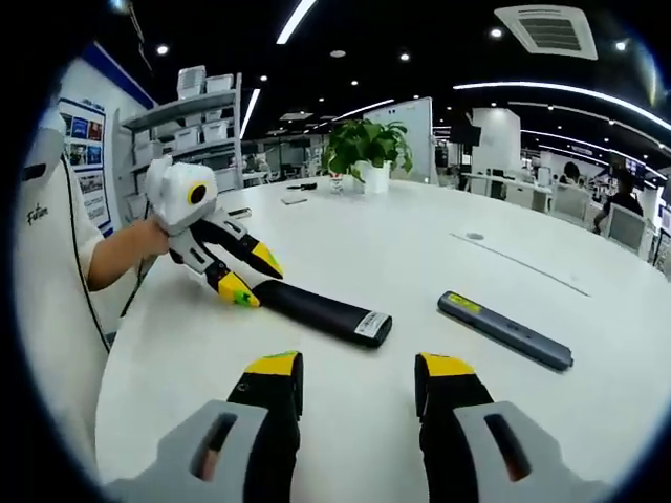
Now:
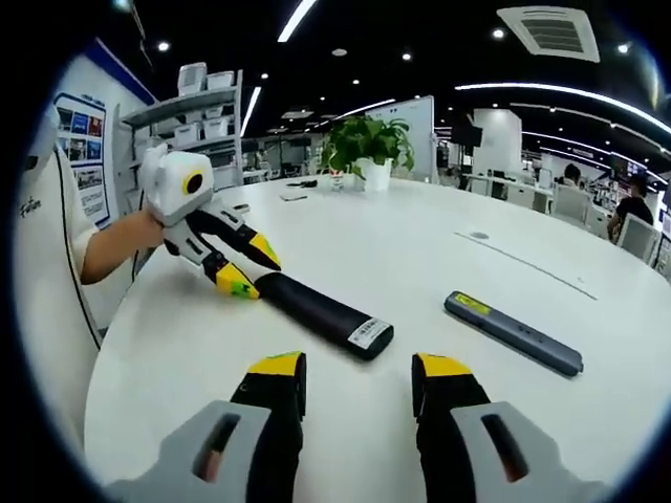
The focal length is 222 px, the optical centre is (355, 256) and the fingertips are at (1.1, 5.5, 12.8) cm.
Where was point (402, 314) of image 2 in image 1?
[397, 313]
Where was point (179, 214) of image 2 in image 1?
[184, 223]
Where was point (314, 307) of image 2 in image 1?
[314, 308]
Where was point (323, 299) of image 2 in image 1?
[323, 300]
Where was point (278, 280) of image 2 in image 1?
[278, 287]
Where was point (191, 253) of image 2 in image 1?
[194, 262]
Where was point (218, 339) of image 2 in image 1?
[222, 343]
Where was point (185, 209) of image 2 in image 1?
[189, 218]
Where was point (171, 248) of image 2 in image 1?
[175, 257]
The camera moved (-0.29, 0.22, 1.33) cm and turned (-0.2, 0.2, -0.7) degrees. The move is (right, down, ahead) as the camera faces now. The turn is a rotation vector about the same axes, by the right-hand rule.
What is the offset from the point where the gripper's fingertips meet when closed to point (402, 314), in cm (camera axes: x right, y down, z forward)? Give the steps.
In image 1: (397, 313)
Lens distortion: small
Corrected for the turn = (397, 313) rotated by (0.2, -0.2, 0.7) degrees = (395, 313)
Shift in x = 395 - 402 = -7 px, too small to triangulate
Depth by eye ≈ 18.8 cm
Right of the camera ≈ 4.1 cm
Down from the camera ≈ 5.1 cm
Offset = (right, down, depth) - fingertips = (4.1, 5.1, 18.8) - (1.1, 5.5, 12.8) = (3.0, -0.4, 6.0) cm
Between the fingers? no
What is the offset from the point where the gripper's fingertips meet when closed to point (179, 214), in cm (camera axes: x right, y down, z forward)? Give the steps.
In image 1: (184, 223)
Lens distortion: too large to triangulate
Depth by eye ≈ 17.2 cm
Right of the camera ≈ -18.1 cm
Down from the camera ≈ -4.4 cm
Offset = (right, down, depth) - fingertips = (-18.1, -4.4, 17.2) - (1.1, 5.5, 12.8) = (-19.2, -9.9, 4.4) cm
Between the fingers? no
